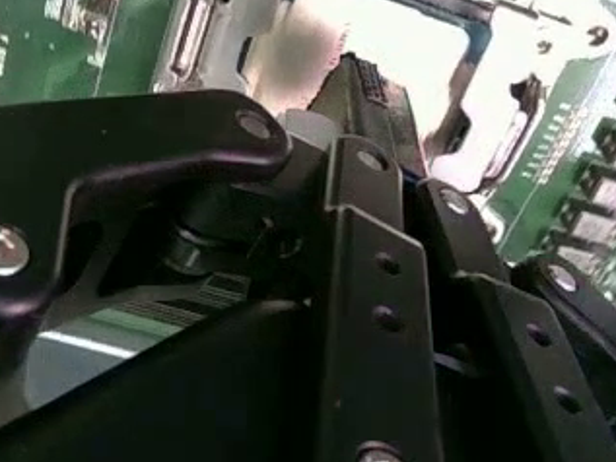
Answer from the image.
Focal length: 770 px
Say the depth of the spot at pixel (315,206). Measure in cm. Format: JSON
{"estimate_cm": 11.1}
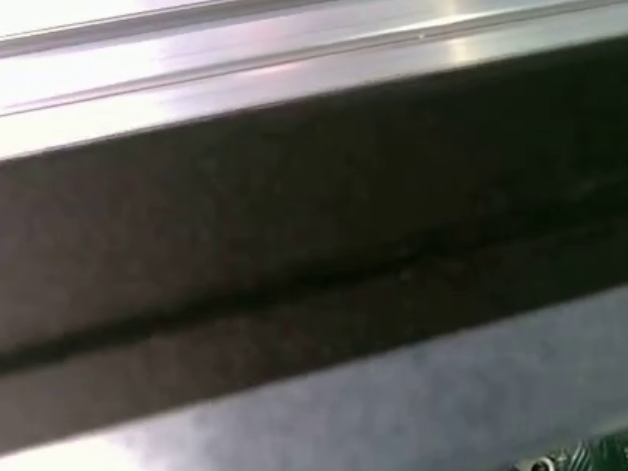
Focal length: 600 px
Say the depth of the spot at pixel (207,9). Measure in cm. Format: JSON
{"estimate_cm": 21.5}
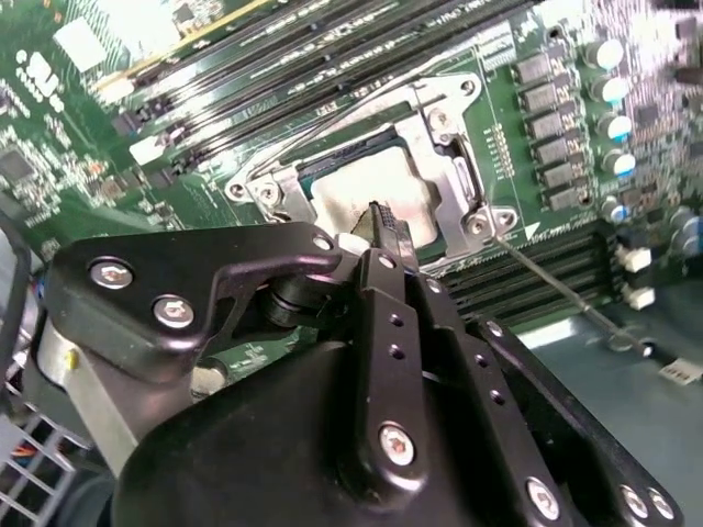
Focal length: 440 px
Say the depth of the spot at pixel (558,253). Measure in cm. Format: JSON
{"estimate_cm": 18.6}
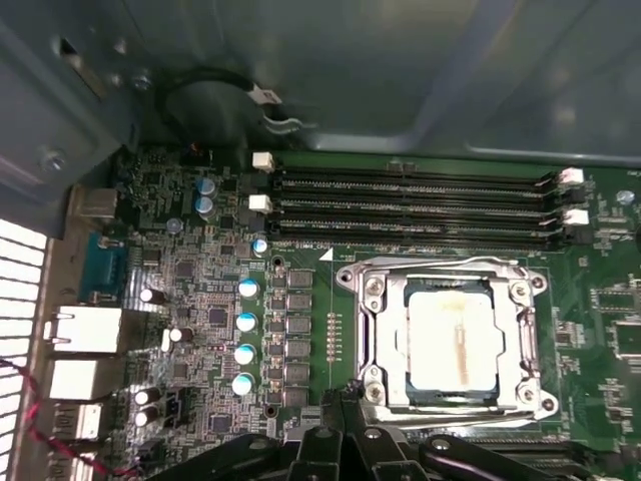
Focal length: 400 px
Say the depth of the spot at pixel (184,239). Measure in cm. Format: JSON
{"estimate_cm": 18.9}
